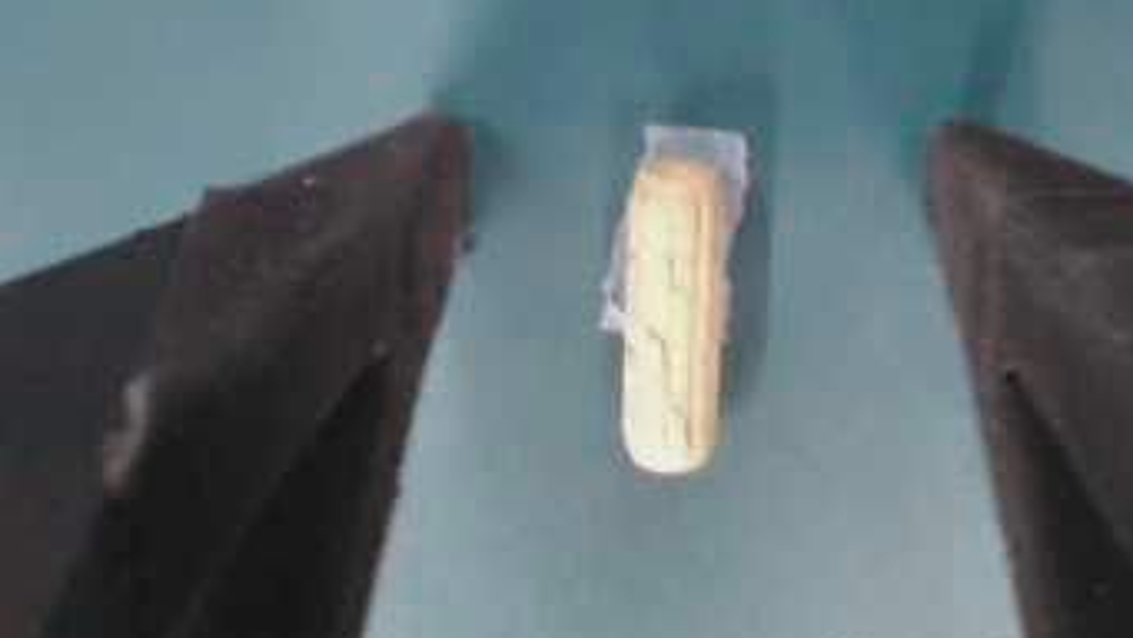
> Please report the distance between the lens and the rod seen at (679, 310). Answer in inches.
7.2 in
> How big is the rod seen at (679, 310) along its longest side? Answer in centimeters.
3.0 cm
